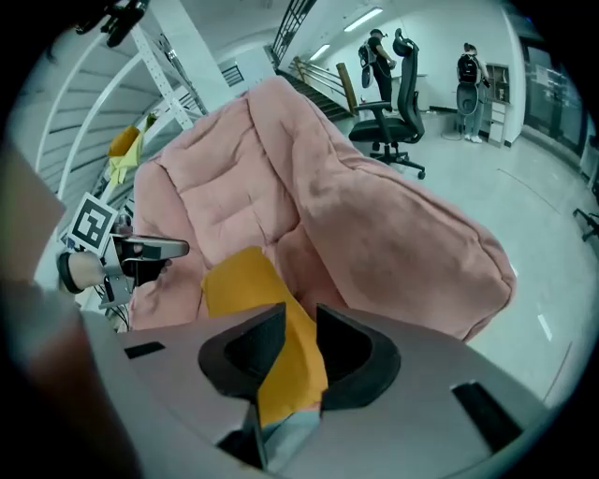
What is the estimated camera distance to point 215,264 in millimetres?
404

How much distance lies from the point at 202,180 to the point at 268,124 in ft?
0.916

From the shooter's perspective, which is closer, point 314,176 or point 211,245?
point 314,176

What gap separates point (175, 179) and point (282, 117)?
407mm

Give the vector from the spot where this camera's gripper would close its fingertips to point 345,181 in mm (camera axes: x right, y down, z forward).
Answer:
(65, -119, 55)

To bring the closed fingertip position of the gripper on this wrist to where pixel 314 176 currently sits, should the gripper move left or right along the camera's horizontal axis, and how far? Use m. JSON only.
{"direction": "right", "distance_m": 0.032}

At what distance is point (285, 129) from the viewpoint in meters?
0.281

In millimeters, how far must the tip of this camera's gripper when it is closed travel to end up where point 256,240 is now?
341

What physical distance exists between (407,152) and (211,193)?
5.421 feet

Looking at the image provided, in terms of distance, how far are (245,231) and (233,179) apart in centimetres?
17.6

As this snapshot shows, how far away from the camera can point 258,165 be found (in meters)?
0.392

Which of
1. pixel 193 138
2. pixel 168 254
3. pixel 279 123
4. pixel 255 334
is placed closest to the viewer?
pixel 255 334

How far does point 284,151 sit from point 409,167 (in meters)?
1.341

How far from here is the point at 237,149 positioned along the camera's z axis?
38.3 centimetres

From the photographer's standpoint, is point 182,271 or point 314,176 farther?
point 182,271

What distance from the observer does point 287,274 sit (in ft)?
1.053

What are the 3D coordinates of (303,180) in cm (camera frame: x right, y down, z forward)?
(0.9, -9.6, 23.8)

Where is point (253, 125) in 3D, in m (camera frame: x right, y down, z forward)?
(-0.147, -0.352, 0.375)

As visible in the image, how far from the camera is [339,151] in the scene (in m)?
0.204

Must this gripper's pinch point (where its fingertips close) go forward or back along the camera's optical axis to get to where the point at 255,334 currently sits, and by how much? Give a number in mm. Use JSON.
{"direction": "back", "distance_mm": 38}

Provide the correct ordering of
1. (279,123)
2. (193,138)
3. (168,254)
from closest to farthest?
(168,254) → (279,123) → (193,138)

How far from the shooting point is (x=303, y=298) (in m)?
0.264

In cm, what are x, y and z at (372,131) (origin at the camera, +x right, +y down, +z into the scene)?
(52.8, -74.7, 81.2)

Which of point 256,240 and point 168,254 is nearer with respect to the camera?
point 168,254

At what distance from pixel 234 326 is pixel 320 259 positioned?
217 mm

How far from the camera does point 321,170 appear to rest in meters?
0.209

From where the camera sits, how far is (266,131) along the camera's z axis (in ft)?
1.100
